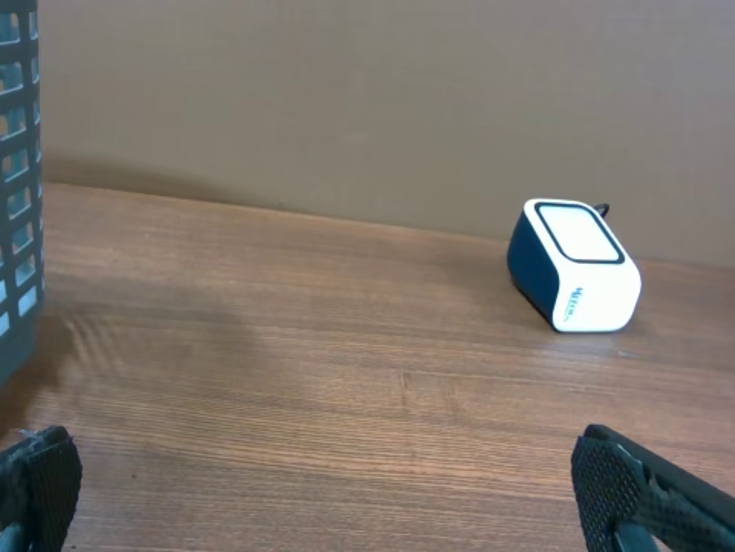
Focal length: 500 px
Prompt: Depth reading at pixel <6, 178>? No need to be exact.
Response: The camera is 253 millimetres from pixel <6, 178>.

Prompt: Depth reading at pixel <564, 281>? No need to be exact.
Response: The camera is 455 millimetres from pixel <564, 281>.

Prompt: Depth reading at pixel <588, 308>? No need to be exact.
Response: The camera is 470 millimetres from pixel <588, 308>.

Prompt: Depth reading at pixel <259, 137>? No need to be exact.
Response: The camera is 573 millimetres from pixel <259, 137>.

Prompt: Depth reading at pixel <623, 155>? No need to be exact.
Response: The camera is 601 millimetres from pixel <623, 155>.

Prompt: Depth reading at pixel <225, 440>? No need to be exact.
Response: The camera is 299 millimetres from pixel <225, 440>.

